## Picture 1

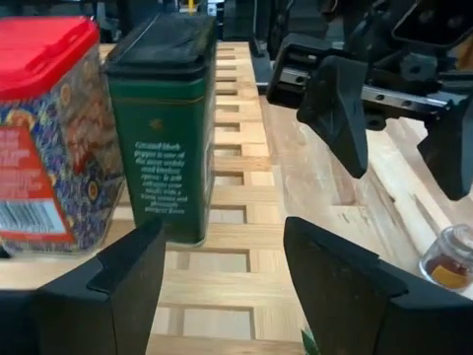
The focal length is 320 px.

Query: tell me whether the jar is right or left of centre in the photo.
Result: Right.
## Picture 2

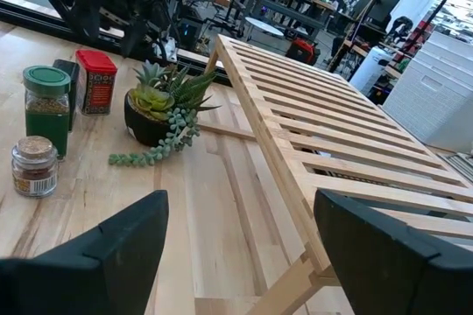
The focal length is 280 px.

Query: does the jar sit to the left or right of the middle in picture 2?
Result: Left.
